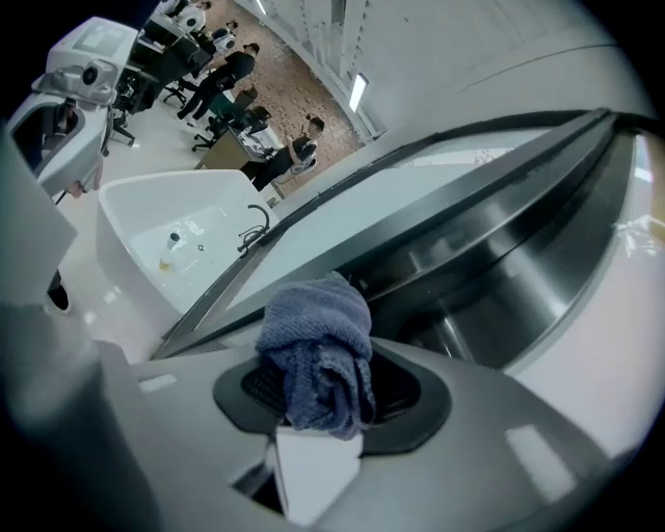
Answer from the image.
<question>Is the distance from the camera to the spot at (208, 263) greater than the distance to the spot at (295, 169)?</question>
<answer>no</answer>
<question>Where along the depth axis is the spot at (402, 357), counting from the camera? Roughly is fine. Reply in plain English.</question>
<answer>Along the camera's viewing axis, the spot at (402, 357) is 7cm out.</answer>
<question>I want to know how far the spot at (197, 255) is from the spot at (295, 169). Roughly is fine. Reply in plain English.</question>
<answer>The direct distance between the spot at (197, 255) and the spot at (295, 169) works out to 175cm.</answer>
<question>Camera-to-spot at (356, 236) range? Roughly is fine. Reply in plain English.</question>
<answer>From the viewpoint of this photo, the spot at (356, 236) is 20cm away.</answer>
